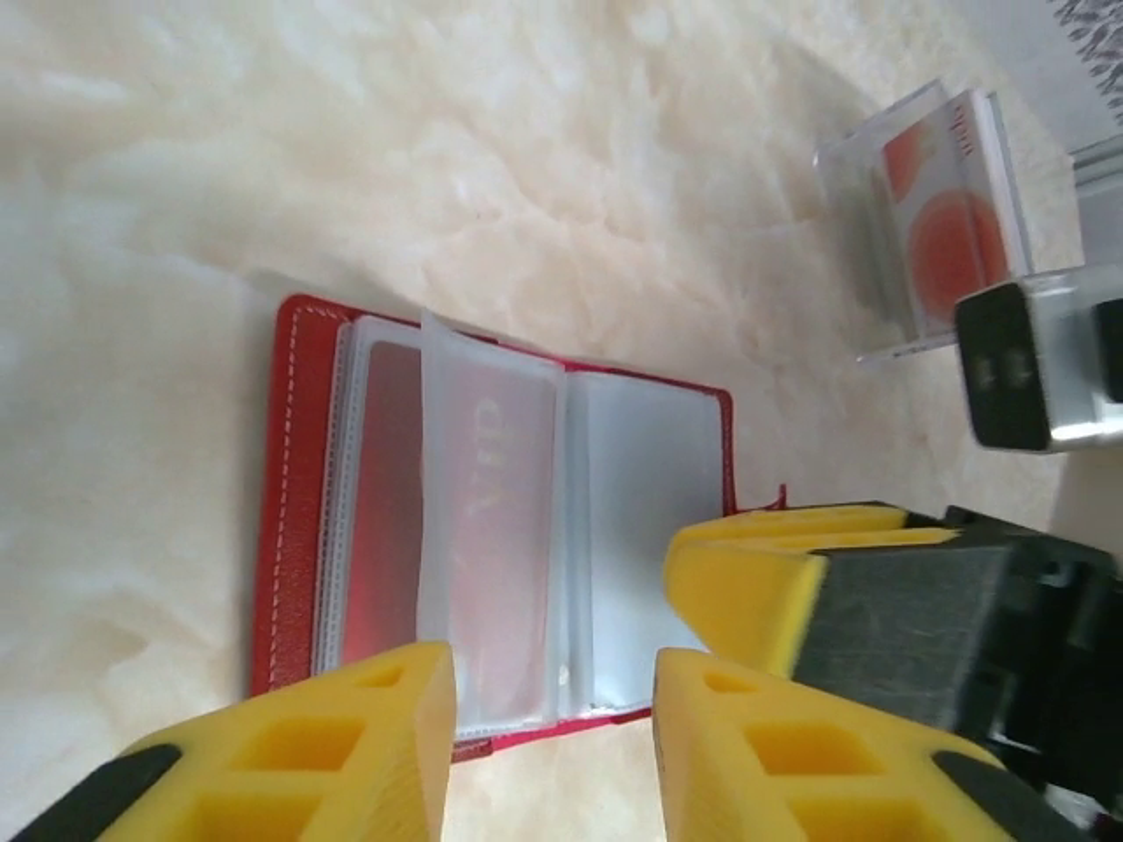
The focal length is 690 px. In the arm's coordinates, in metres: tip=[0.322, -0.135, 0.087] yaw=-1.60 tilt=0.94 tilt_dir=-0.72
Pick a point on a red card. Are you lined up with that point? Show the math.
Red card: at (500, 527)
Spot straight below the gripper: (341, 641)
Error right in the image ≈ 0.039 m
Error up in the image ≈ 0.026 m
Image right, in the arm's axes = (cos(yaw), sin(yaw)) = (cos(-1.60), sin(-1.60)) = (-0.029, -1.000)
Image up, in the arm's axes = (-sin(yaw), cos(yaw)) = (1.000, -0.029)
Move = error right × image right + error up × image up = 0.039 × (-0.029, -1.000) + 0.026 × (1.000, -0.029) = (0.025, -0.040) m
Target = tip + move = (0.322, -0.135) + (0.025, -0.040) = (0.347, -0.175) m
Length of the move = √(0.025² + (-0.040)²) = 0.047 m
Lined up (within 0.02 m)? 0.047 ≥ 0.02, so no
